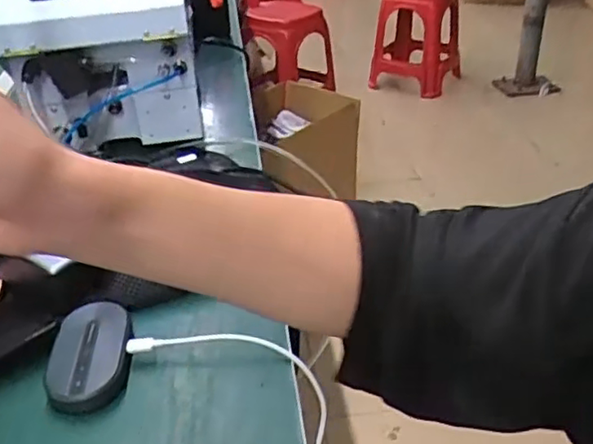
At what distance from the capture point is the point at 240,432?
432mm

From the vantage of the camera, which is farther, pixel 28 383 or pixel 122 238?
pixel 28 383

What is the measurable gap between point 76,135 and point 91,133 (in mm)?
24

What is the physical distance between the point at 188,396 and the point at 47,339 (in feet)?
0.41

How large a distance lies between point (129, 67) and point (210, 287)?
0.46m

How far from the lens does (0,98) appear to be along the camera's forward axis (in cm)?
23.5

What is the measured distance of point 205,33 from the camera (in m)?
1.30

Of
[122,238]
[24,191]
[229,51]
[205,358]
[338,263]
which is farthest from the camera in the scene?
[229,51]

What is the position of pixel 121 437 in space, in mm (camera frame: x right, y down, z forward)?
(-120, 149, 429)

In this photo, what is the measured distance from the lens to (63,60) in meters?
0.69

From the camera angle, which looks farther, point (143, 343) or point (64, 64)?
point (64, 64)

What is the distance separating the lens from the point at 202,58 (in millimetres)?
1160

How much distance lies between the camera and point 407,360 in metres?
0.38

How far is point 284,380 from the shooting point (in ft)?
1.54

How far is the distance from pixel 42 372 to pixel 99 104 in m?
0.36

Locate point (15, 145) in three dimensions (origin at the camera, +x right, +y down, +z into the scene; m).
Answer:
(-0.104, -0.029, 0.229)

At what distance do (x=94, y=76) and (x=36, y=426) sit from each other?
0.42m

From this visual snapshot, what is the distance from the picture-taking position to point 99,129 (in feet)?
2.56

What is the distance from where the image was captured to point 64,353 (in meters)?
0.48

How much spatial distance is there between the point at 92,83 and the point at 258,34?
210.1 centimetres

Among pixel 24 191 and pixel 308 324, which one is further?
pixel 308 324

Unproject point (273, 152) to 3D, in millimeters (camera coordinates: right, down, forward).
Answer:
(-29, -89, 807)

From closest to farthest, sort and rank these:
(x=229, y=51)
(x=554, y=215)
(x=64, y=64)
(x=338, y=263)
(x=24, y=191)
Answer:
(x=24, y=191) → (x=554, y=215) → (x=338, y=263) → (x=64, y=64) → (x=229, y=51)
